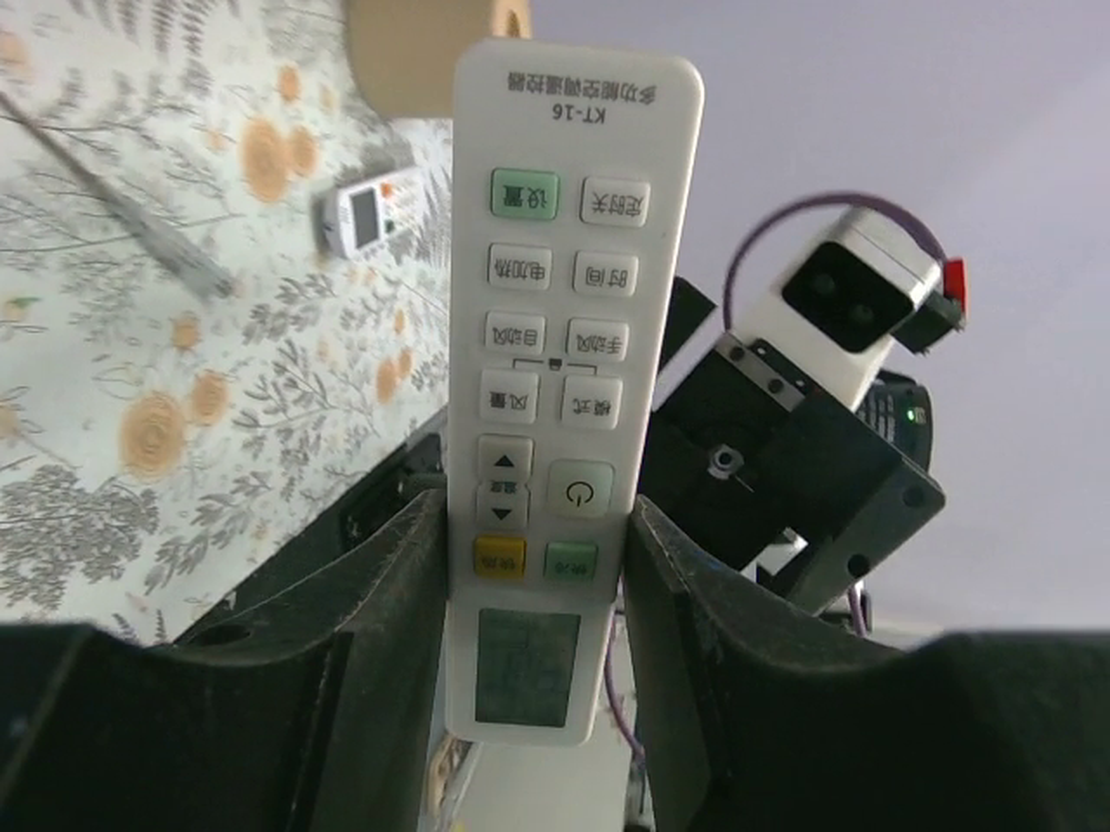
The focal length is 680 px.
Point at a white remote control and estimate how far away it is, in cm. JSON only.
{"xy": [576, 139], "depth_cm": 9.8}
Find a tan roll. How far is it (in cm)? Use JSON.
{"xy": [406, 44], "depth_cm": 45.7}
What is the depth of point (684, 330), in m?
0.259
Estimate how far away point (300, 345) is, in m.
0.442
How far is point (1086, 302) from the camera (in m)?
0.686
